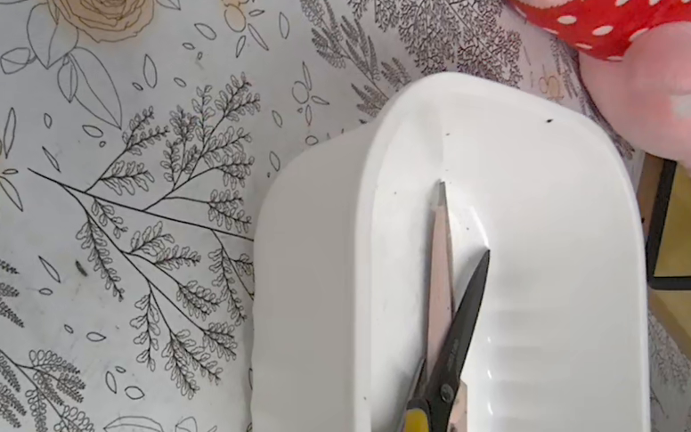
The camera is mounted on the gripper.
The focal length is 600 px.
The surface at <394, 255> nearer to the lens than the surface at <15, 249>? Answer yes or no.
No.
The surface at <240, 38> — depth?
Estimated at 8.4 inches.
Could you check which is nearer to the camera, the surface at <37, 183> or the surface at <508, 298>?
The surface at <37, 183> is in front.
Estimate the distance from the camera to the surface at <681, 259>.
Roughly 17.3 inches from the viewpoint.
How far do you reckon the surface at <681, 259> is from the surface at <15, 249>?
approx 16.3 inches
i need the depth for the surface at <671, 276>
I'd say 15.7 inches.
